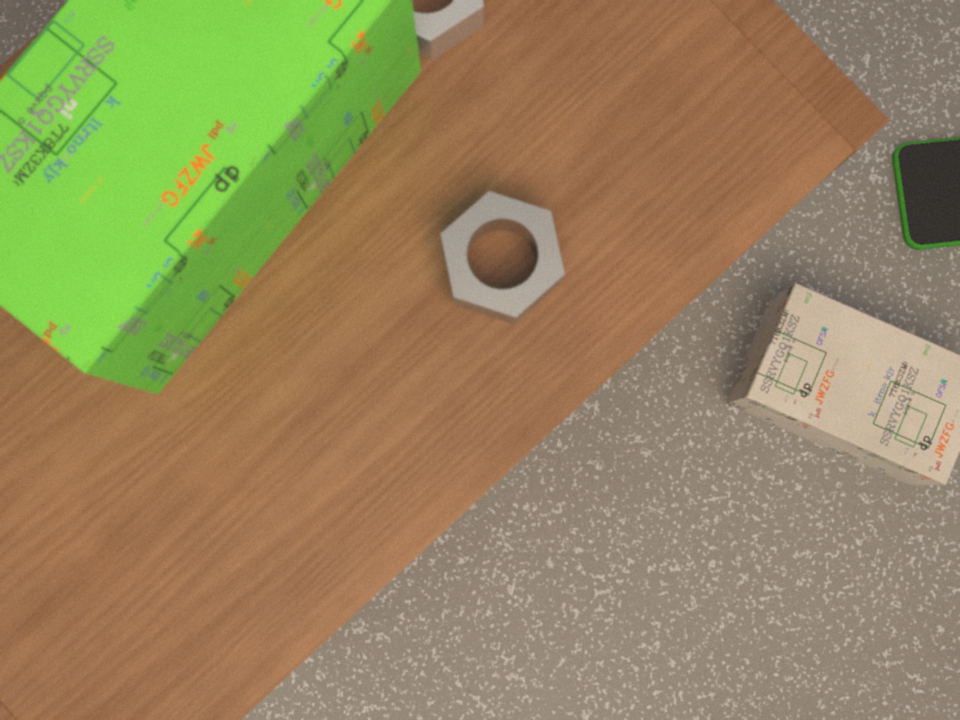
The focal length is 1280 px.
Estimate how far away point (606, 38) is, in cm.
38.7
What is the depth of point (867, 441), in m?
0.747
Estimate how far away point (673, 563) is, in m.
0.803
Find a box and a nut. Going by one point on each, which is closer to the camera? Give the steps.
Box: at (854, 386), depth ≈ 75.0 cm
Nut: at (518, 223), depth ≈ 36.6 cm
Compare the depths: 36.6 < 75.0
Closer to the camera: nut
